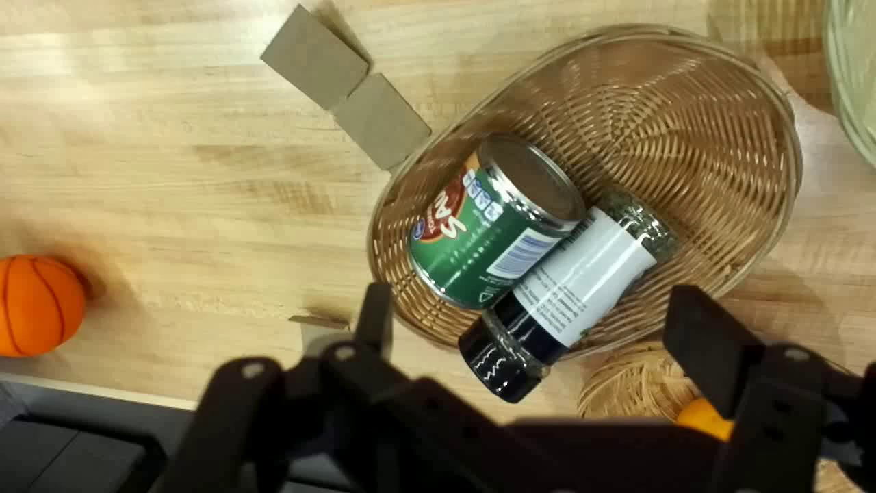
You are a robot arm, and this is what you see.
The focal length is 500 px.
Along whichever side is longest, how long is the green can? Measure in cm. 9.7
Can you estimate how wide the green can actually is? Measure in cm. 6.1
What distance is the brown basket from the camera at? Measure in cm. 25.8
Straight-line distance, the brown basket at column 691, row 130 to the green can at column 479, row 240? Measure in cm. 12.4
